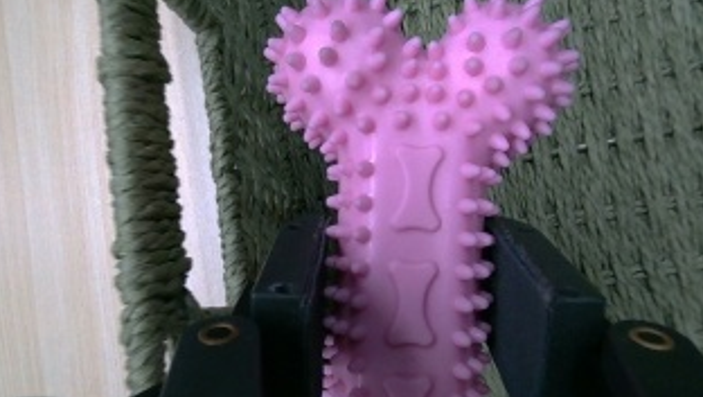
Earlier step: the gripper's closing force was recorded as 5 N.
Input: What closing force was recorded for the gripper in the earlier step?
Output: 5 N
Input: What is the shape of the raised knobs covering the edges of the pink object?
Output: Short, rounded spikes
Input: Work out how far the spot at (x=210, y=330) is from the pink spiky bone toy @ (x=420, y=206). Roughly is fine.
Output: I'd say 4 centimetres.
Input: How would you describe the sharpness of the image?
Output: Slightly soft, with limited fine detail
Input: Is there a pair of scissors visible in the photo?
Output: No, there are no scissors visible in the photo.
